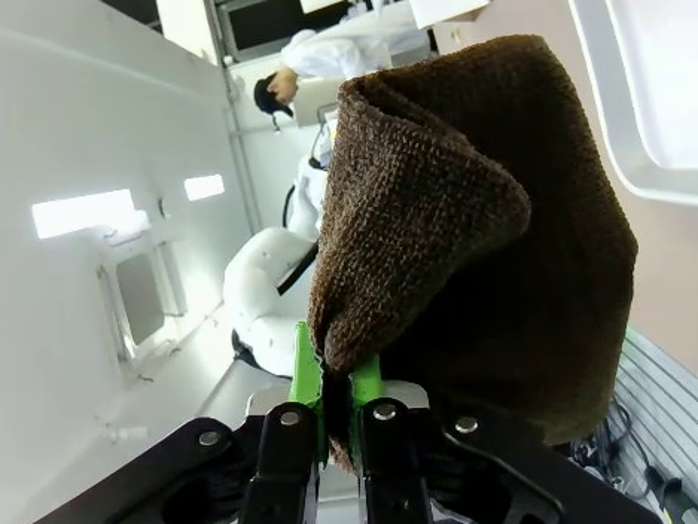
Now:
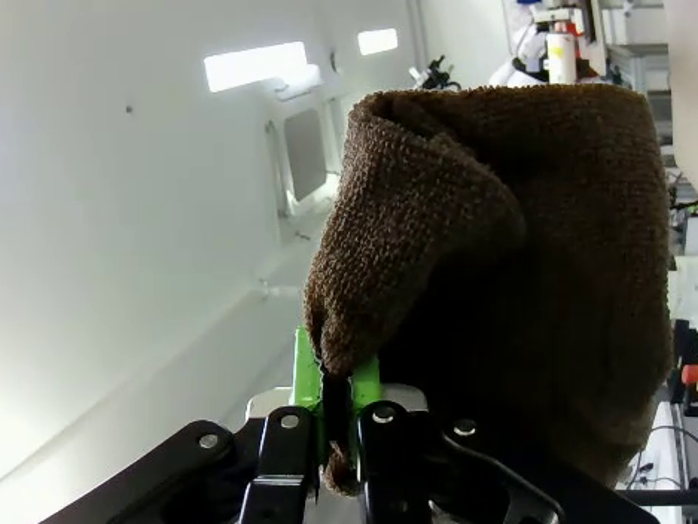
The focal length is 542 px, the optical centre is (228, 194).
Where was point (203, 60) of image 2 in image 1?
[30, 207]
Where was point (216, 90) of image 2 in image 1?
[45, 236]
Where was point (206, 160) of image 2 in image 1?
[39, 306]
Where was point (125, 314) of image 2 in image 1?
out of view
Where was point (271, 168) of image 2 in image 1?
[106, 314]
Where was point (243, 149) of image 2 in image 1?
[76, 295]
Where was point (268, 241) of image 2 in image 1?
[111, 386]
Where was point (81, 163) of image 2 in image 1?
out of view
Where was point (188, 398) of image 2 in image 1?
out of view
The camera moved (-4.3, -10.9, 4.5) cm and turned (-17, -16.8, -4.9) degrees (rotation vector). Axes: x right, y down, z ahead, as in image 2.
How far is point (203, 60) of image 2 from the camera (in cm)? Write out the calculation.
Match in image 1: (30, 207)
Lens distortion: too large to triangulate
Depth by eye: about 247.1 cm
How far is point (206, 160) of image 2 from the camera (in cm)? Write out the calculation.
Match in image 1: (39, 306)
Lens distortion: too large to triangulate
Depth by eye: about 249.2 cm
